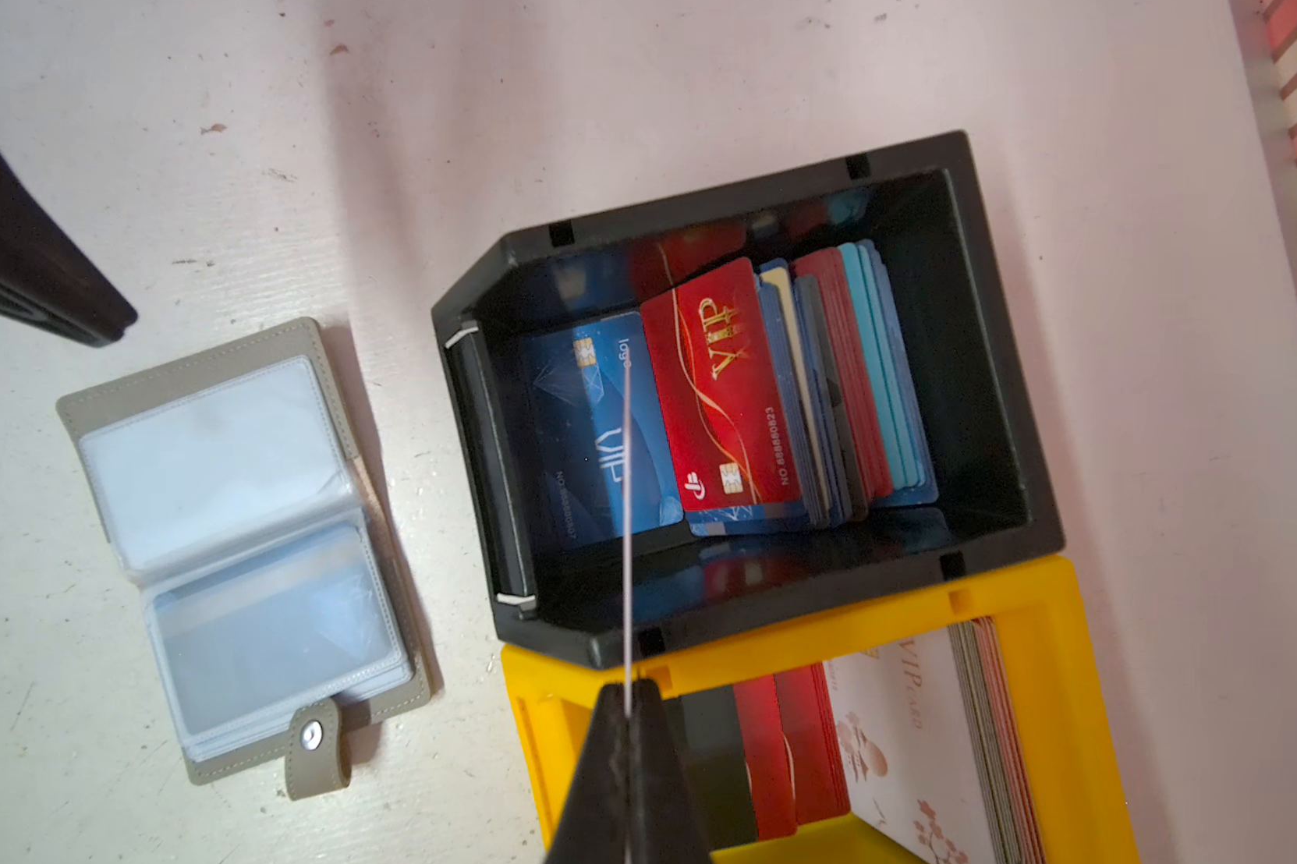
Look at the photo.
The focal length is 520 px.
[INFO] foreground pick, the grey card holder vs the black bin at pixel 573,270: black bin
[INFO] foreground pick, the red credit card at pixel 703,323 vs the yellow bin at pixel 1030,596: yellow bin
[INFO] the grey card holder measured length (mm): 175
[INFO] d(the grey card holder at pixel 246,524, the yellow bin at pixel 1030,596) (mm): 281
